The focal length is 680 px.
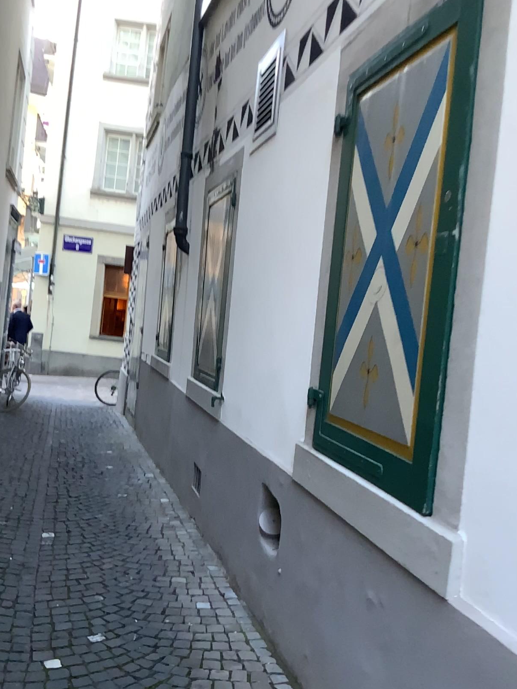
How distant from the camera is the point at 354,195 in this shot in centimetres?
260

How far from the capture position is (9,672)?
262 centimetres

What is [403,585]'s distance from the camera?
6.54ft

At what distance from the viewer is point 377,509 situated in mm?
2183

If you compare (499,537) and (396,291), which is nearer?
(499,537)

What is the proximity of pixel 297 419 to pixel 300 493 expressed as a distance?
0.34 metres

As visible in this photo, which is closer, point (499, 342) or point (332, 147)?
point (499, 342)

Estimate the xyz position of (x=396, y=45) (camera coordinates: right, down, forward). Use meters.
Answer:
(0.47, -1.02, 2.33)

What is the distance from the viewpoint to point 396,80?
2.34 meters

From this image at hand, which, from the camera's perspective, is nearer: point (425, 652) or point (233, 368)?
point (425, 652)

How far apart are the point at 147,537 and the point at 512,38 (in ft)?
11.9

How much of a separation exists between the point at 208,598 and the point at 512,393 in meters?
2.39

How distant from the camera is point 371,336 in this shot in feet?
7.81

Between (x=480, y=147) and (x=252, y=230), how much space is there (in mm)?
2333

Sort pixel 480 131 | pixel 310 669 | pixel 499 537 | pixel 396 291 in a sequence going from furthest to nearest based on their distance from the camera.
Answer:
pixel 310 669 → pixel 396 291 → pixel 480 131 → pixel 499 537

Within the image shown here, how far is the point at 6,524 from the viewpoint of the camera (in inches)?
169

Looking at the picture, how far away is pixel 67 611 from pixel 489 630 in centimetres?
224

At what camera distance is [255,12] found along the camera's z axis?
4.49 m

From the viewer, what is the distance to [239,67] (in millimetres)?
4829

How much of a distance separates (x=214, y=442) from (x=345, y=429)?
207 cm

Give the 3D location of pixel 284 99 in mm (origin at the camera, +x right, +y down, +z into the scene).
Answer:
(140, -1303, 3613)

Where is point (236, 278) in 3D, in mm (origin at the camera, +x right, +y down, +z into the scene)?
(-137, -416, 4284)

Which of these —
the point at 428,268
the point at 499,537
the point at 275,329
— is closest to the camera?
the point at 499,537
